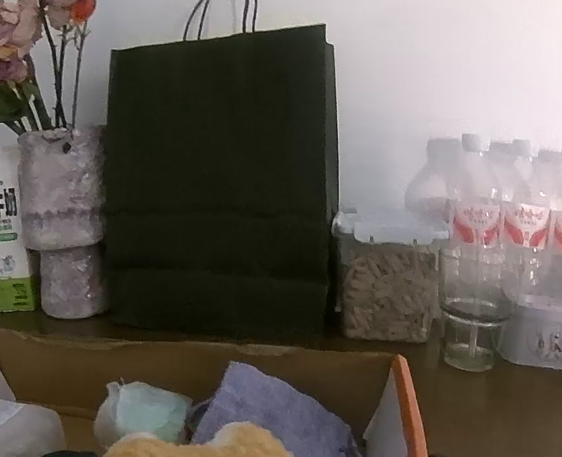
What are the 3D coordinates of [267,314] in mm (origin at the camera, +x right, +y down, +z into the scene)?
(-14, 90, 506)

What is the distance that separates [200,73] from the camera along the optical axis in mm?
497

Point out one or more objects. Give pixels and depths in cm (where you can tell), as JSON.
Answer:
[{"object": "milk carton", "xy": [2, 231], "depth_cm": 59.0}, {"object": "black bag", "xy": [221, 179], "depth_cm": 50.0}, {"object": "vase", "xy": [61, 224], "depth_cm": 54.3}, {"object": "box", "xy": [393, 433]}, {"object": "purple cloth", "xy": [276, 420]}, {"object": "counter", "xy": [556, 433], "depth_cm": 31.6}]

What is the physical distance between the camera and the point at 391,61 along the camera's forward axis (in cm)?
55.5

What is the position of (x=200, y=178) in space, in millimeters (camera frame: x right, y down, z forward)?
(-83, -55, 506)

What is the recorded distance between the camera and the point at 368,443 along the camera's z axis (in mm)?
291

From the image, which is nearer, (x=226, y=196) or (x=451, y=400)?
(x=451, y=400)

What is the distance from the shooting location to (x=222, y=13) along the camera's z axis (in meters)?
0.58

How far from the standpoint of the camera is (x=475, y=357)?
1.426 ft

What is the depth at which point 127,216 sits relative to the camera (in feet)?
1.74

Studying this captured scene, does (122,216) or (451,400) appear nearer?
(451,400)

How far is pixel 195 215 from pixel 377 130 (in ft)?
0.79

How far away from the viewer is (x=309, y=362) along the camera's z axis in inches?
11.87

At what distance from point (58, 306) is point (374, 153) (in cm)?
44.0

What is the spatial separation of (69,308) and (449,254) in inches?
18.10

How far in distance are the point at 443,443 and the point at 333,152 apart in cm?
31.0

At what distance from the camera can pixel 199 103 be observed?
0.50 metres
